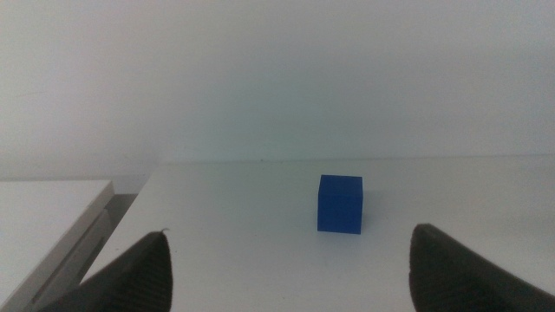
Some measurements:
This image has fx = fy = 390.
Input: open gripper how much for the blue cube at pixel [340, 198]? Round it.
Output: 5 cm
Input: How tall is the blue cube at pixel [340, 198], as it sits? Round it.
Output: 5 cm
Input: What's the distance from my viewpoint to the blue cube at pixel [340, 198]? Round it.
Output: 44 cm
